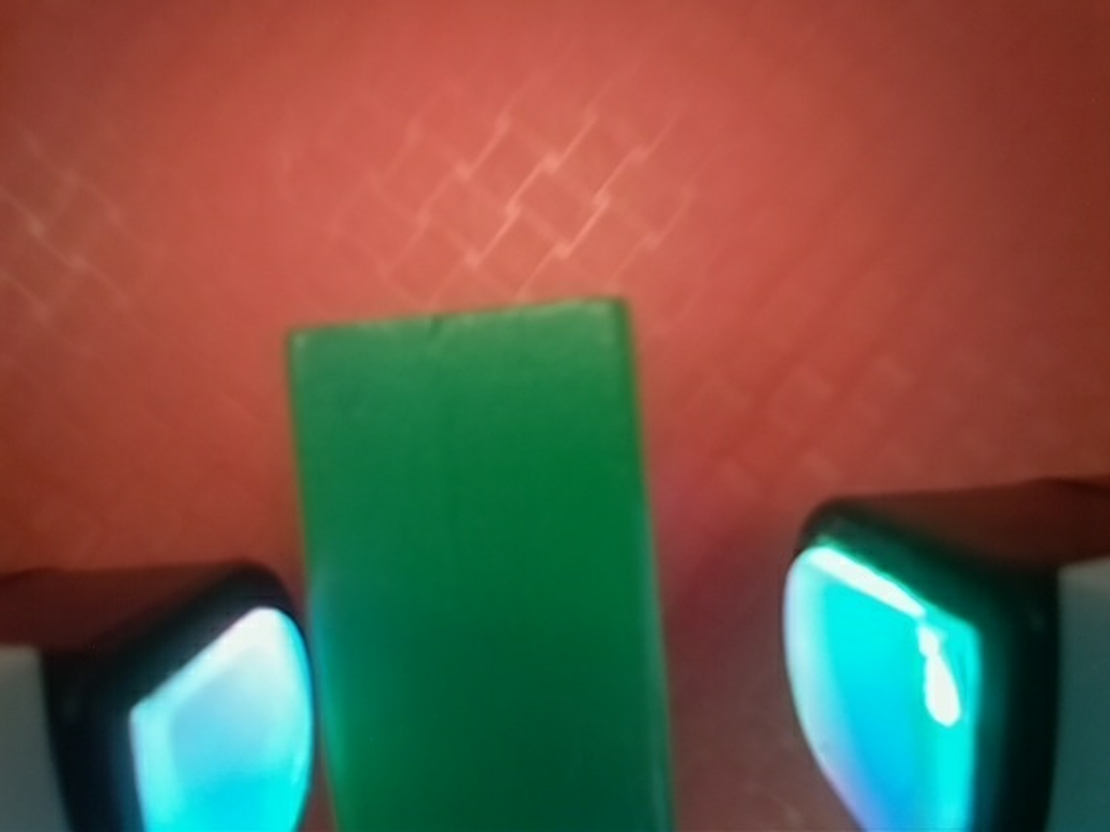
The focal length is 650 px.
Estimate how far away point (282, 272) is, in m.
0.08
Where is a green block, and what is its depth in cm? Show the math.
Pixel: (485, 630)
Endpoints: (310, 593), (653, 562)
Apparent span = sqrt((653 - 310)**2 + (593 - 562)**2) = 344 px
Actual span ~ 2.9 cm
Distance = focal length * actual span / apparent span = 650 * 2.9 / 344 = 5.5 cm
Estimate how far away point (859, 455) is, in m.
0.09
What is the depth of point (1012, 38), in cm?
9.0
